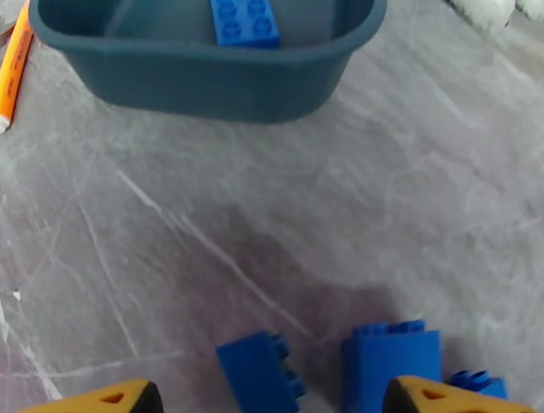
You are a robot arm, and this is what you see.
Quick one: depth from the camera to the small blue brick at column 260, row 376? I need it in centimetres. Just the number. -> 12.3
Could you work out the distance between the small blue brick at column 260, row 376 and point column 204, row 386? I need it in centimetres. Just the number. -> 3.9
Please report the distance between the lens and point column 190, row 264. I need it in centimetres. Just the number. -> 16.6
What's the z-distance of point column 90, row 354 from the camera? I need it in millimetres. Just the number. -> 149
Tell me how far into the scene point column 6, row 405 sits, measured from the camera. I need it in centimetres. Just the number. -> 13.5
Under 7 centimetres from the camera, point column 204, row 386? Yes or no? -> no
